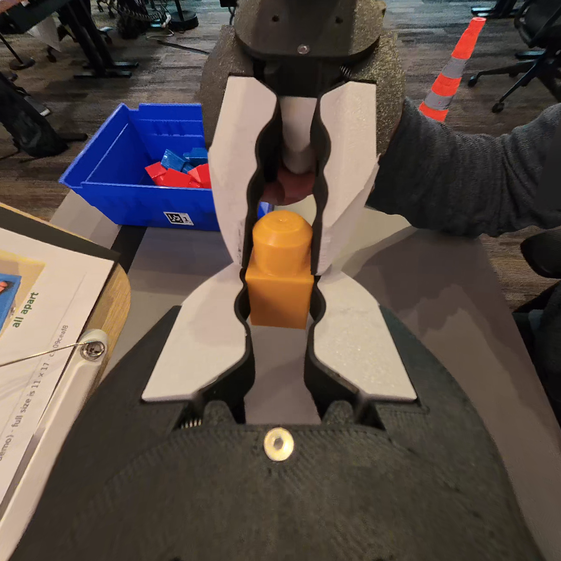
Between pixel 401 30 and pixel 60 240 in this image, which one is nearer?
pixel 60 240

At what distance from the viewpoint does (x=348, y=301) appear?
0.10 m

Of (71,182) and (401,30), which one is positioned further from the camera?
(401,30)

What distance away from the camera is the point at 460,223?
339mm

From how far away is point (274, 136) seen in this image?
117mm

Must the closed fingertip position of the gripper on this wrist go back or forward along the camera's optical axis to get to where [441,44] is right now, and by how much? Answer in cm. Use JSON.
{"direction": "forward", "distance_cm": 229.1}

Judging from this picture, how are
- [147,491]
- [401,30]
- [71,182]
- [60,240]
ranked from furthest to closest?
[401,30] → [71,182] → [60,240] → [147,491]

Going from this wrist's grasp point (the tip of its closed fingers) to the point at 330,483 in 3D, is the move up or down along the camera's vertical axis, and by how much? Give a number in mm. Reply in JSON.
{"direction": "down", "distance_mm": 48}

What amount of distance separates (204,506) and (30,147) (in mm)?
2581

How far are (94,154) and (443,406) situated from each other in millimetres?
524

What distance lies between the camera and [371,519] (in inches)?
1.57

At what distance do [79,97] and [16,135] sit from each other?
32.48 inches

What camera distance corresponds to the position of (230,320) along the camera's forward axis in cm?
8.5

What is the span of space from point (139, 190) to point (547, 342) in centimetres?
57.7

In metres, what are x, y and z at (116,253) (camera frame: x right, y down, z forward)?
(-0.126, -0.021, 0.181)

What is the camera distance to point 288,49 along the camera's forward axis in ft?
0.36

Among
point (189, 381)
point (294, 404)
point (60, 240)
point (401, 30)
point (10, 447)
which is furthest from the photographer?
point (401, 30)

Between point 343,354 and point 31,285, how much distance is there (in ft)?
0.61

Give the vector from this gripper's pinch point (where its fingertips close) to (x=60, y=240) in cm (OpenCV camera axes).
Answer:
(-14.9, -1.7, 1.7)

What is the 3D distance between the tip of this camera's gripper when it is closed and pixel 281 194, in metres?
0.06

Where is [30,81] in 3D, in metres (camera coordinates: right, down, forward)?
(-2.463, -1.960, 2.316)

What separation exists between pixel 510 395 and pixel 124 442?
0.40 m

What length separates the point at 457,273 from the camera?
35.7 centimetres

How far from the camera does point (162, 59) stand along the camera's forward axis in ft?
8.08

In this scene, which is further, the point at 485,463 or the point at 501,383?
the point at 501,383

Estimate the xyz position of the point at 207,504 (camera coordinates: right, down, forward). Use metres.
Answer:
(-0.013, 0.039, 0.041)

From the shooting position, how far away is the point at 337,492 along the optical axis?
4.3 cm
